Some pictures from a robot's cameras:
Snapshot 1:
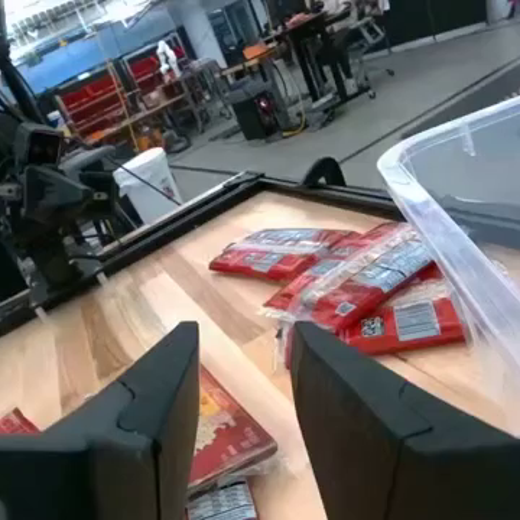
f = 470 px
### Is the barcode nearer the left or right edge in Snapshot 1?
right

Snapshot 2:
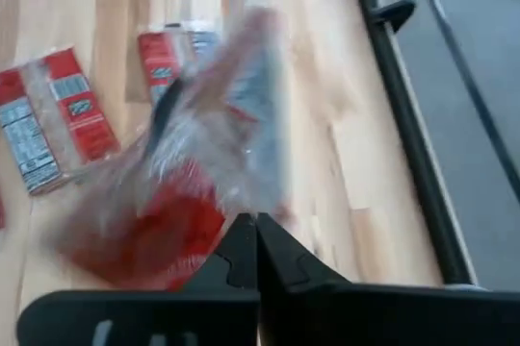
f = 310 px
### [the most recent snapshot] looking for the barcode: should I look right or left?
left

